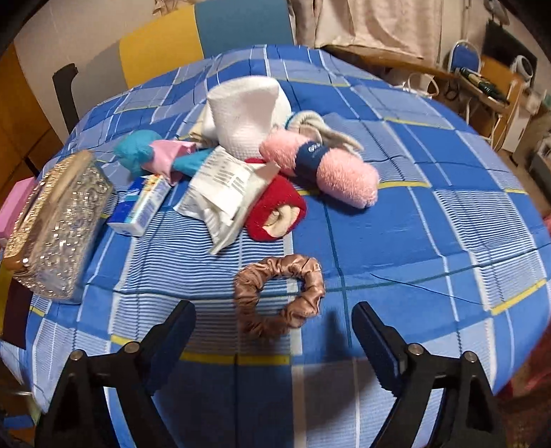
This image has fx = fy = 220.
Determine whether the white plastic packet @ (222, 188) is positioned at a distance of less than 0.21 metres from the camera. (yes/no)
yes

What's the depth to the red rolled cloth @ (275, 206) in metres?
0.177 metres

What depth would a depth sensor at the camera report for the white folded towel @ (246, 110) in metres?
0.199 metres

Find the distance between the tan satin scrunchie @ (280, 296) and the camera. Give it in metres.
0.154 metres

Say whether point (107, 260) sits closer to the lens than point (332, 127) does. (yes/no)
yes

